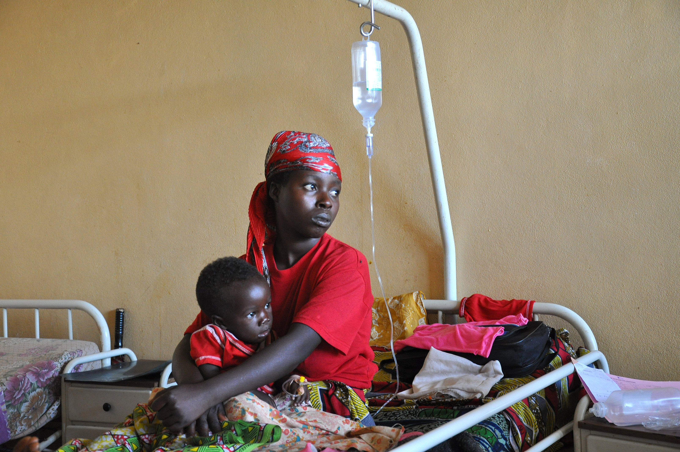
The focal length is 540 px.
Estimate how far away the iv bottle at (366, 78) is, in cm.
157.2
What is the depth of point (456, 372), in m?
1.674
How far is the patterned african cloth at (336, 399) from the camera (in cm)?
115.7
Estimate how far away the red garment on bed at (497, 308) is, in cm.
203.9
